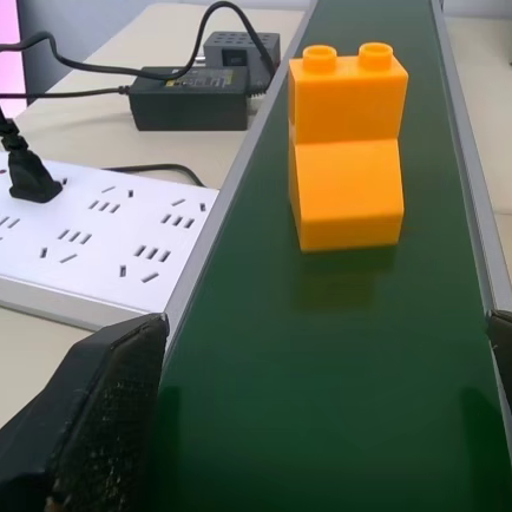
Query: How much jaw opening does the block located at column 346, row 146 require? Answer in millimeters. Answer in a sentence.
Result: To grasp the block located at column 346, row 146, the gripper must open about 32 millimeters.
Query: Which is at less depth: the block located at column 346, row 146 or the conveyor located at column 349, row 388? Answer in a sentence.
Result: Weighing the block located at column 346, row 146 against the conveyor located at column 349, row 388 for camera distance, the nearer is the conveyor.
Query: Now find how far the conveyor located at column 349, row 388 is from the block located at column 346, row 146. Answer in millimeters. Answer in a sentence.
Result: The conveyor located at column 349, row 388 lies at a distance from the block located at column 346, row 146 of about 70 millimeters.
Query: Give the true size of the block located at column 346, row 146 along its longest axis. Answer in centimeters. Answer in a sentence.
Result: Judging from the image, the block located at column 346, row 146 is about 5.4 centimeters long.
